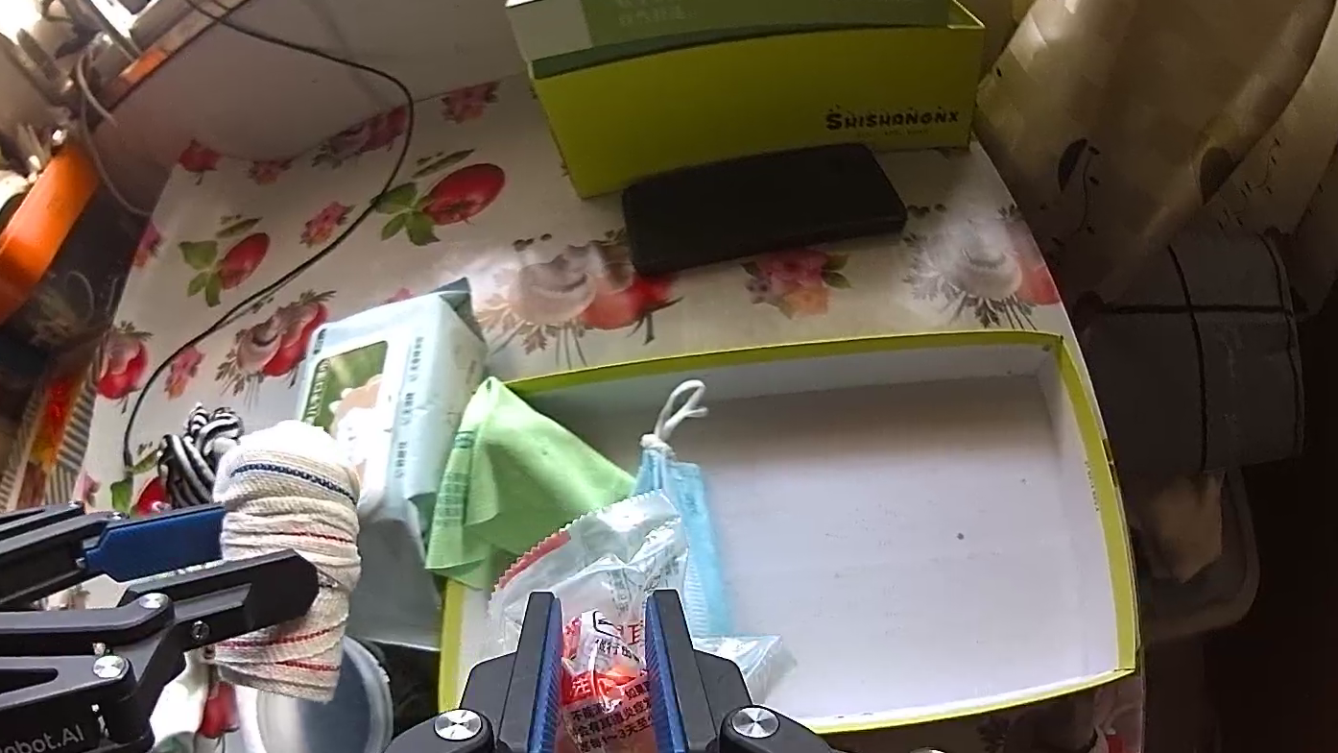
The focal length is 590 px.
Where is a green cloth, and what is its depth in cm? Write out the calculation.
Location: (520, 473)
Edge pixels: (455, 579), (563, 427)
Span in the image = √((563 − 455)² + (579 − 427)²) = 186 px
True span ≈ 8.2 cm
Depth = focal length × true span / span in the image = 590 × 8.2 / 186 = 26.0 cm
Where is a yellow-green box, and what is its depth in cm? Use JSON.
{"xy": [898, 87], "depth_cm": 27.1}
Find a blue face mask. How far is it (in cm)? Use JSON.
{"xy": [718, 617], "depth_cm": 21.2}
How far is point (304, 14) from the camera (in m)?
0.366
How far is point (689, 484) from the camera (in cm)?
24.1
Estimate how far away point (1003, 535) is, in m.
0.210
